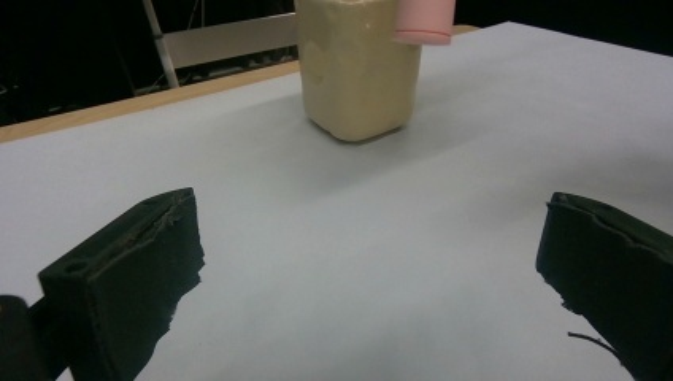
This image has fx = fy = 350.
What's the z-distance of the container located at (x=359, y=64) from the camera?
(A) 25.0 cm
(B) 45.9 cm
(A) 25.0 cm
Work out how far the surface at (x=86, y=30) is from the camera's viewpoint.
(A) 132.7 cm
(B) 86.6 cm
(A) 132.7 cm
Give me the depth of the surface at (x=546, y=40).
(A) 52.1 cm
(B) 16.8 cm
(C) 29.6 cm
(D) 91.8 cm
(A) 52.1 cm
